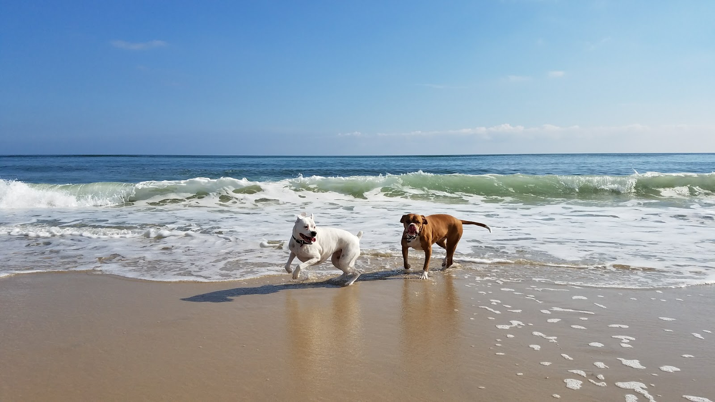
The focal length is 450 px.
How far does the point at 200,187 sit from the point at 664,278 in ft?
47.9

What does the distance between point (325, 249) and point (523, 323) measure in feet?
7.10

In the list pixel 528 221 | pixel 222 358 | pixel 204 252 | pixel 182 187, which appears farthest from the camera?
pixel 182 187

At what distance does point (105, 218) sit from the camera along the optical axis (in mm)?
10734

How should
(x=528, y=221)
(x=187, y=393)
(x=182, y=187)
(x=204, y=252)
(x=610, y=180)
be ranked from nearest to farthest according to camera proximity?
(x=187, y=393), (x=204, y=252), (x=528, y=221), (x=182, y=187), (x=610, y=180)

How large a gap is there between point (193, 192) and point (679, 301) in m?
14.8

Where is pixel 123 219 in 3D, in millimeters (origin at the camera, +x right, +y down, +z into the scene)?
(-5418, 440, 10414)

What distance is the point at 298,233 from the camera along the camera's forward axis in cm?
465

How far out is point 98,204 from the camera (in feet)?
47.8

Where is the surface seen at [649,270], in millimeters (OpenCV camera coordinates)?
(3699, 886, 5695)

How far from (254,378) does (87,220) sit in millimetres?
9294

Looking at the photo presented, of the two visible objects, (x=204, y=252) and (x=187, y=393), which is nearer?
(x=187, y=393)

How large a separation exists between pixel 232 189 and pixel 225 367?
1387 centimetres

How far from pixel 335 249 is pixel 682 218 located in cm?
895

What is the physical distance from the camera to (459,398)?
2561 millimetres

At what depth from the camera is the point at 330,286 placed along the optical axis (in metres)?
5.11

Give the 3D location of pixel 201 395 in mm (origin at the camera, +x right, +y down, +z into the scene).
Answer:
(-890, 1110, 2570)

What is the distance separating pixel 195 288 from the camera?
16.2ft

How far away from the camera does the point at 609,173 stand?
86.5 ft

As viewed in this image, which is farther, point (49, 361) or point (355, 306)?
point (355, 306)

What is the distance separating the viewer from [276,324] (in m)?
3.82

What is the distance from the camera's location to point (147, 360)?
3.04 m
